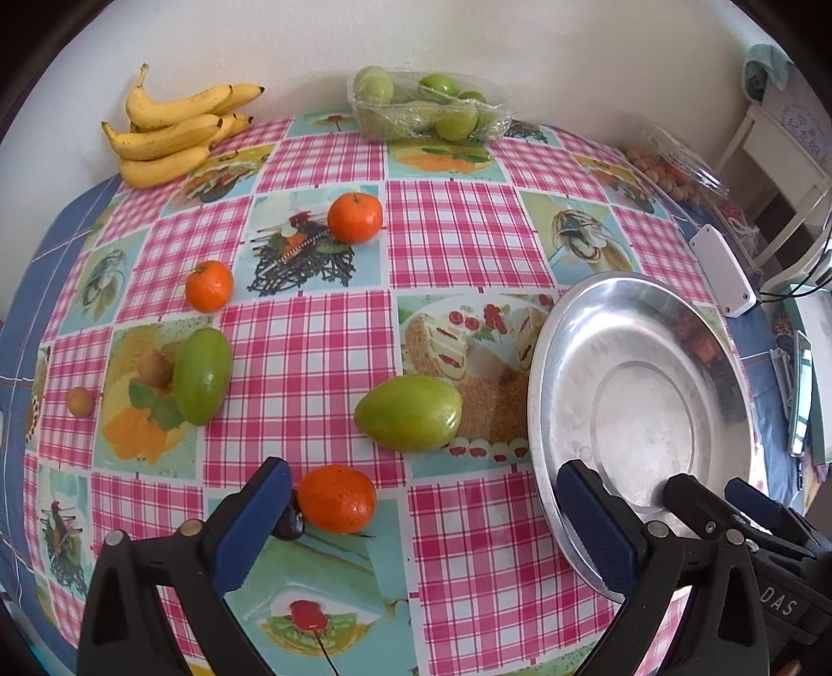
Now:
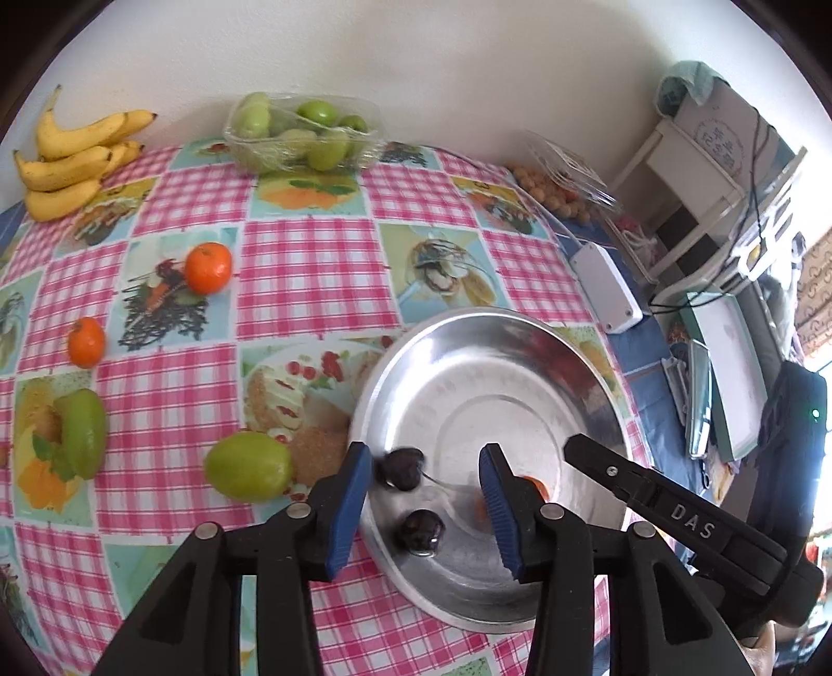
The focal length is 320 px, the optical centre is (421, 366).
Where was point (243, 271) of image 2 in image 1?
[390, 224]
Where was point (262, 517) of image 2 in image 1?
[414, 472]
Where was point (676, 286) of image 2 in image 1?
[779, 277]
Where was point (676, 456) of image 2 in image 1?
[780, 449]
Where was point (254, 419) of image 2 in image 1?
[412, 367]
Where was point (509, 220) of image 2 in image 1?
[633, 198]
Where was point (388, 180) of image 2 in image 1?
[517, 153]
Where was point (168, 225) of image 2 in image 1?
[298, 182]
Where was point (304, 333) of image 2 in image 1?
[463, 285]
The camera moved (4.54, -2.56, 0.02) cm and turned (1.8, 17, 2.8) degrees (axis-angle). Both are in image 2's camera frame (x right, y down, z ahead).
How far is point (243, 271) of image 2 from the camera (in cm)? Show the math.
Match in image 1: (390, 224)
Lens distortion: too large to triangulate
Estimated depth: about 22.0 cm
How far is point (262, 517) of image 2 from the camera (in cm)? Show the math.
Match in image 1: (414, 472)
Lens distortion: too large to triangulate
Estimated depth: about 15.8 cm
